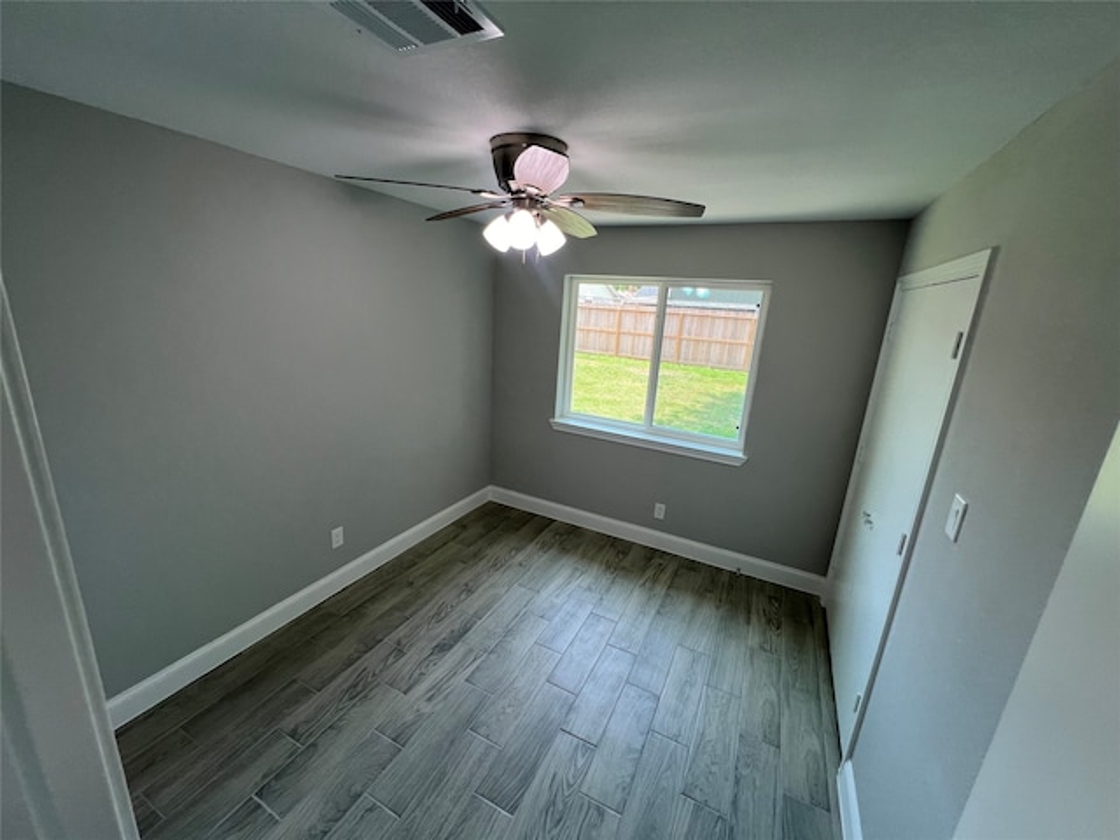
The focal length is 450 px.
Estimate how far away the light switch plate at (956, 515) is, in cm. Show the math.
Endpoints: (962, 496), (949, 540)
Physical span ≈ 13.1 cm
Span in pixels = √((962 − 949)² + (540 − 496)²) = 46 px
Depth = focal length × physical span / span in pixels = 450 × 13.1 / 46 = 128.2 cm
